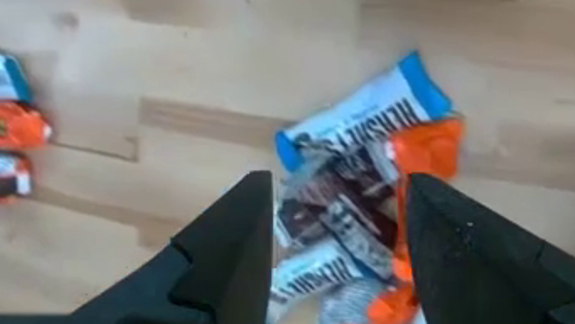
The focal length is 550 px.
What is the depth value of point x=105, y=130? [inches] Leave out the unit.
13.7
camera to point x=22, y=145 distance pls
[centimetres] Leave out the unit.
35.9
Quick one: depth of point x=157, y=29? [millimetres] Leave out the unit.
315
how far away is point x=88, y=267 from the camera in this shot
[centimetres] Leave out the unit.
38.6
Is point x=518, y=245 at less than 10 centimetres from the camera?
Yes
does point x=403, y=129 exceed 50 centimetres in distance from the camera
No
